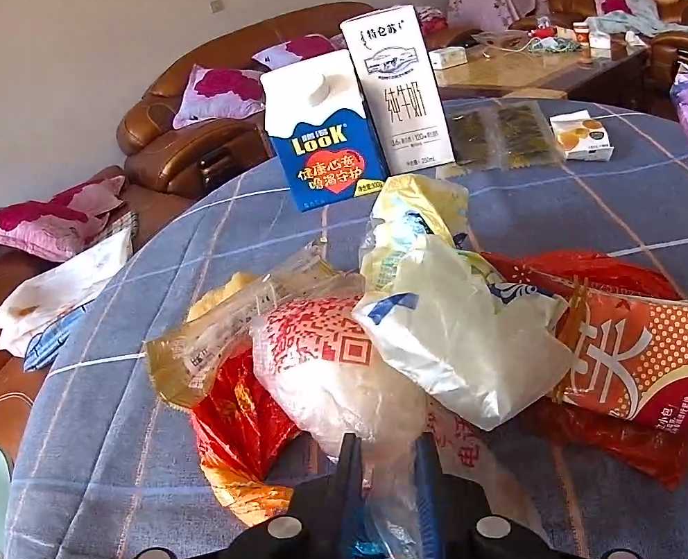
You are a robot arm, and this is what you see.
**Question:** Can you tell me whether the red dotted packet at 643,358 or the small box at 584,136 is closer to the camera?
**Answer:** the red dotted packet

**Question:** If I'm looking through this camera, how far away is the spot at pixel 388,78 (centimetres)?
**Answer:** 29.2 cm

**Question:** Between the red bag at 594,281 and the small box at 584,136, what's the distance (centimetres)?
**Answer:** 19.4 cm

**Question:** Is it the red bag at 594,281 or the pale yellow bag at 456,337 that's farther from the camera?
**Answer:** the red bag

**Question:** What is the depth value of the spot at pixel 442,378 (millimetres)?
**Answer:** 97 mm

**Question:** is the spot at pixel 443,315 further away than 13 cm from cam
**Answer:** no

